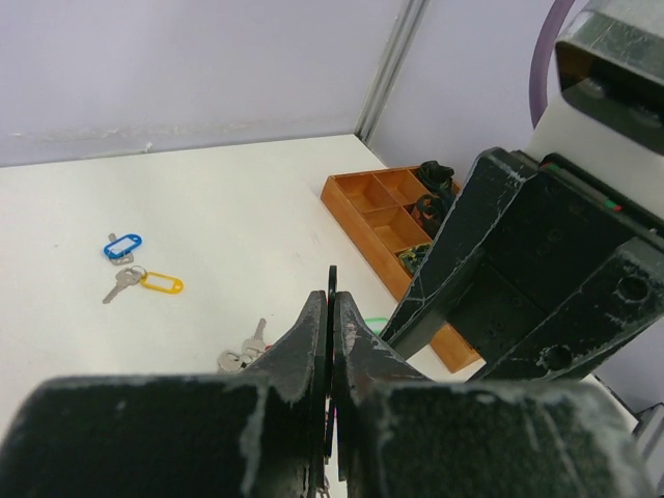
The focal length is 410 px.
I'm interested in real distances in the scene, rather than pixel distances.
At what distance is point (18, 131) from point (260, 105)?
0.359 meters

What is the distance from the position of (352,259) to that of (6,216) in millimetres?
437

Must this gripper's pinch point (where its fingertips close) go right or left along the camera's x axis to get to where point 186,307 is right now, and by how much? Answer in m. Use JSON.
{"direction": "left", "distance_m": 0.173}

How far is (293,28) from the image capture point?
0.650m

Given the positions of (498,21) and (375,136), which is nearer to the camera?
(498,21)

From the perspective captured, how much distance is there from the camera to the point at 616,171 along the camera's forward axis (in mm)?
135

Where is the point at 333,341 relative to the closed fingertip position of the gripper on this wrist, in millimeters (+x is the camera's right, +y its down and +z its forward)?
(1, 4, -50)

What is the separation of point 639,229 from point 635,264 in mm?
16

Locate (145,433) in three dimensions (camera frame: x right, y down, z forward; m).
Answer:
(-0.015, 0.014, 0.031)

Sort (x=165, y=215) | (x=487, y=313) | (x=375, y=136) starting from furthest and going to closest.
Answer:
(x=375, y=136), (x=165, y=215), (x=487, y=313)

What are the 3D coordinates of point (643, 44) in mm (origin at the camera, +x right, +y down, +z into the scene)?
(77, -51, 101)

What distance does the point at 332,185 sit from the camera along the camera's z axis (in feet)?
2.119

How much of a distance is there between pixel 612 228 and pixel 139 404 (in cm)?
14.8

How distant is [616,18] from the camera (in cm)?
10.5

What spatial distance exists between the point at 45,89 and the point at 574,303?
62.8 centimetres

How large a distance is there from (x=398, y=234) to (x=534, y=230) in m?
0.506

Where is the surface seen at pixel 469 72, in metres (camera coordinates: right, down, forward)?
(0.230, -0.310, 0.706)

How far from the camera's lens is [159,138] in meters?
0.647

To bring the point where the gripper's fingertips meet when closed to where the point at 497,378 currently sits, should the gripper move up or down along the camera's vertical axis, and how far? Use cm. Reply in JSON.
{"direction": "down", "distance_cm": 2.9}

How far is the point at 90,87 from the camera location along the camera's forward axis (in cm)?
53.8

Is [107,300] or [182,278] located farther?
[182,278]

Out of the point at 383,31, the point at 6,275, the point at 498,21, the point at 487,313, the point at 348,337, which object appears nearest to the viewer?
the point at 348,337

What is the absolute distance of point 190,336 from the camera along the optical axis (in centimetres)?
44.2

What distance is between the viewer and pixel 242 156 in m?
0.699

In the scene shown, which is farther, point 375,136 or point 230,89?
point 375,136

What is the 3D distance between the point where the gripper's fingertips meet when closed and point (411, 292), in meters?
0.038

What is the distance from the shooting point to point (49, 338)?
1.292 ft
